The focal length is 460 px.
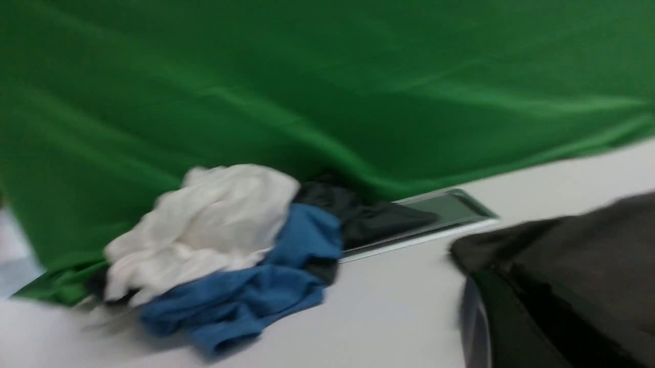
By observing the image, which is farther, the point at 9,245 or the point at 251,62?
the point at 9,245

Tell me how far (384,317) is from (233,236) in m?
0.20

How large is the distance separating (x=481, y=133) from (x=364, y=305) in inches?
14.07

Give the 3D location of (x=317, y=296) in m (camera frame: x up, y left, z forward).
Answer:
(-0.117, 0.014, 0.505)

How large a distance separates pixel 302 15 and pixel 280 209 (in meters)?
0.25

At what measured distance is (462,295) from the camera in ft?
1.55

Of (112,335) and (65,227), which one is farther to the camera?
(65,227)

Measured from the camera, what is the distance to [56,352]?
505 mm

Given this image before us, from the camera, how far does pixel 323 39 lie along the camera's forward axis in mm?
607

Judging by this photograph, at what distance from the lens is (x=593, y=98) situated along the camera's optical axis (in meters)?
0.73

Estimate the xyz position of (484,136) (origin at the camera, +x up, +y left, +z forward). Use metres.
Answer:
(0.082, -0.235, 0.706)

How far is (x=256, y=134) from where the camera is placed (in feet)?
2.07

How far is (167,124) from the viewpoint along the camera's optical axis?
1.978 ft

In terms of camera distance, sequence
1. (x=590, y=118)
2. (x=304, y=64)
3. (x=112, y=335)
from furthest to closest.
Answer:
(x=590, y=118), (x=304, y=64), (x=112, y=335)

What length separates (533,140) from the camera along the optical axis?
0.72 meters

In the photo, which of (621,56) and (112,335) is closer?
(112,335)

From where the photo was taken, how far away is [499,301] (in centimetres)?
9.9

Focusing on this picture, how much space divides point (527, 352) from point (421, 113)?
0.61 m

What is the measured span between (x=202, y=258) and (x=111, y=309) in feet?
0.47

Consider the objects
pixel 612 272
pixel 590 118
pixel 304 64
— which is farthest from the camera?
pixel 590 118

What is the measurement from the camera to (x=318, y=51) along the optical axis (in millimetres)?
612

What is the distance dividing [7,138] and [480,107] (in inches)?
25.03

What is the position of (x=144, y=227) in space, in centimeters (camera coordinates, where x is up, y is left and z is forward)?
(-4.5, 22.2, 55.6)
